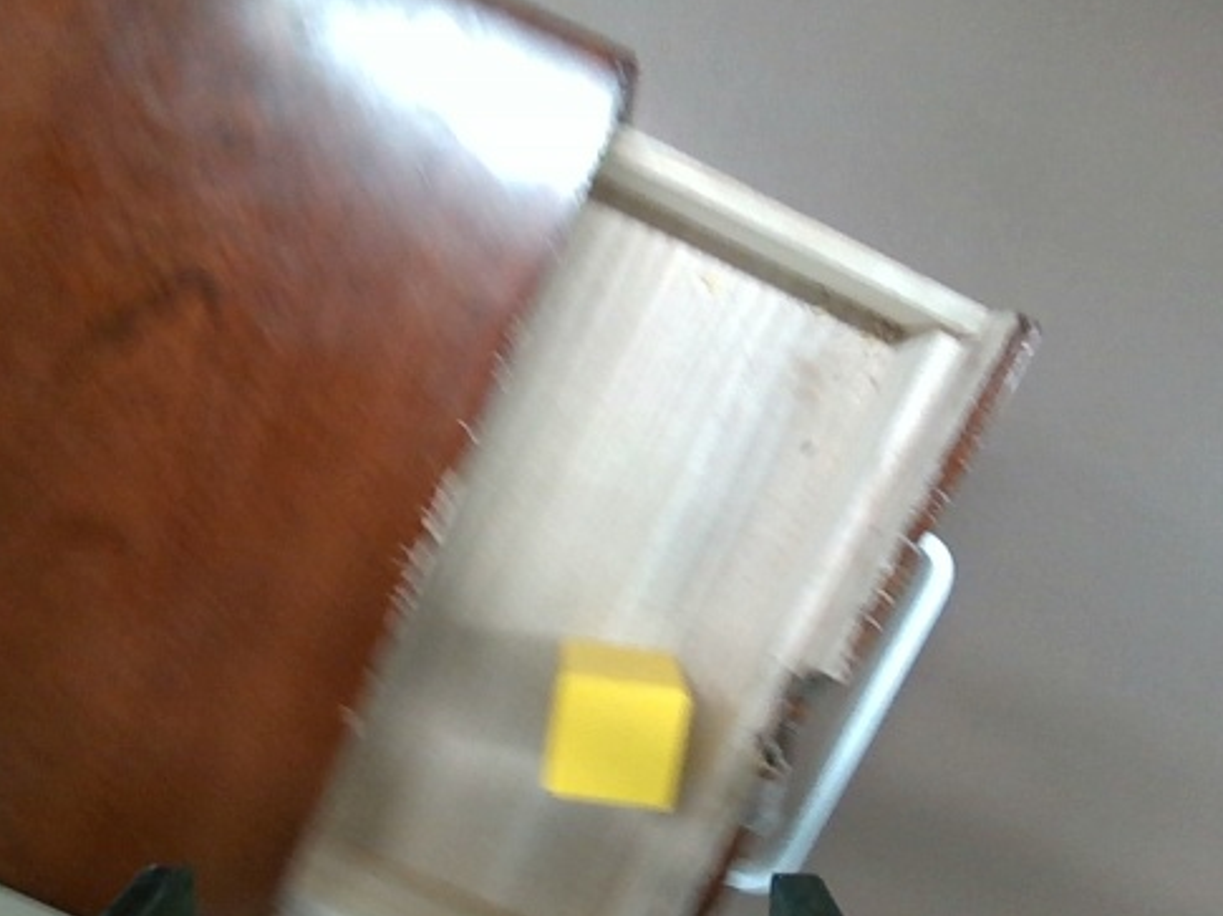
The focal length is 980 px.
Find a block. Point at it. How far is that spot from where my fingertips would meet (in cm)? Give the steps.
Where the fingertips would meet: pixel (483, 895), depth ≈ 16.4 cm
Block: pixel (624, 705), depth ≈ 36.9 cm
Forward = object depth − fingertip depth = 36.9 − 16.4 = 20.5 cm
Right of the fingertips ≈ 4.0 cm
Down from the fingertips ≈ 0.5 cm
Total distance = √(forward² + right² + down²) = √(20.5² + 4.0² + 0.5²) = 20.9 cm
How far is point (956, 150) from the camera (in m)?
0.49
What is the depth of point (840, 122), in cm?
49.0
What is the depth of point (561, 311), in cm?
39.1
